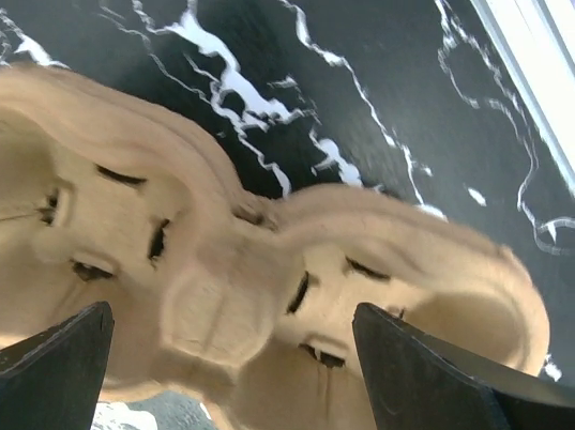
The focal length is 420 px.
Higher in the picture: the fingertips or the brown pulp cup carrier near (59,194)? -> The brown pulp cup carrier near (59,194).
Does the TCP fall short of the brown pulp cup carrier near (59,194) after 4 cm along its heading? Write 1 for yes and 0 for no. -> 1
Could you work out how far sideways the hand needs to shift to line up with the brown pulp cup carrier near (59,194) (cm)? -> Left 7.2 cm.
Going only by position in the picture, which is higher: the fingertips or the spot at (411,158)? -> The spot at (411,158).
